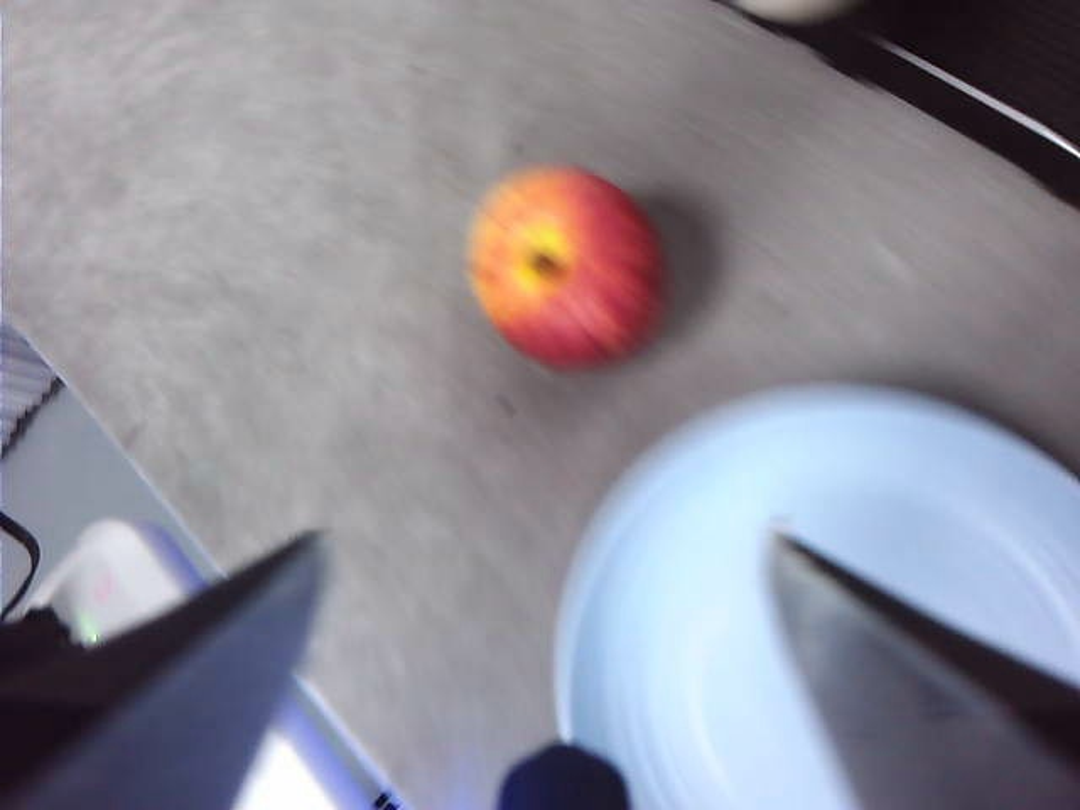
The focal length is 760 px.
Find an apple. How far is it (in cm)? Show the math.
Location: (567, 264)
Edges: (565, 167), (565, 368)
Apparent span = 368 - 167 = 201 px
True span ≈ 7.7 cm
Distance from the camera = focal length · true span / apparent span = 760 · 7.7 / 201 = 29.1 cm
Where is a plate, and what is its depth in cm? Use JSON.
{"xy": [895, 498], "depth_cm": 27.1}
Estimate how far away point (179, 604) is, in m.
0.10
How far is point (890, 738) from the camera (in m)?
0.10
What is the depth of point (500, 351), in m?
0.34
